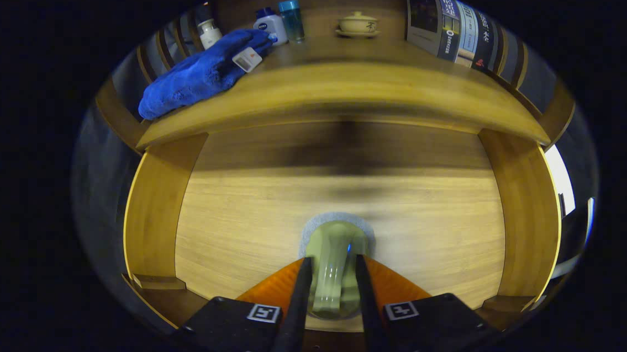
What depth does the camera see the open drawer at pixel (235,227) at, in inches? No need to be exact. 8 inches
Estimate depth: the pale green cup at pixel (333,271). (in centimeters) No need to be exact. 13 centimeters
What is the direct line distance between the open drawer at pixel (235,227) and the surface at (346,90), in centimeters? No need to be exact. 22 centimeters
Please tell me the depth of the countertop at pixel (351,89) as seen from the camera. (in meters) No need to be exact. 0.12 meters
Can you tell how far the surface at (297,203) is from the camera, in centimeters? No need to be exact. 21 centimeters
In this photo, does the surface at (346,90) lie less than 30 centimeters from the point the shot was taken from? yes
